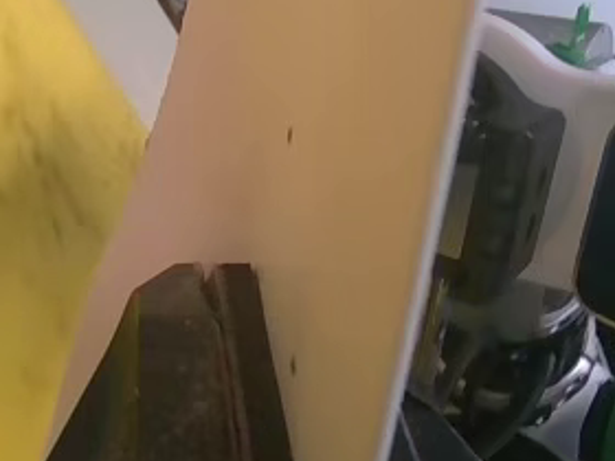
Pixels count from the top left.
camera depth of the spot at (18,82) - 31.1 cm
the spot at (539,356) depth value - 28.4 cm
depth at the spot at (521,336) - 27.8 cm
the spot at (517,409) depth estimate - 28.8 cm
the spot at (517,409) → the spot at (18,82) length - 20.7 cm
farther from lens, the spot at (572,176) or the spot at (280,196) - The spot at (572,176)
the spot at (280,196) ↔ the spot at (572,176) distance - 11.6 cm
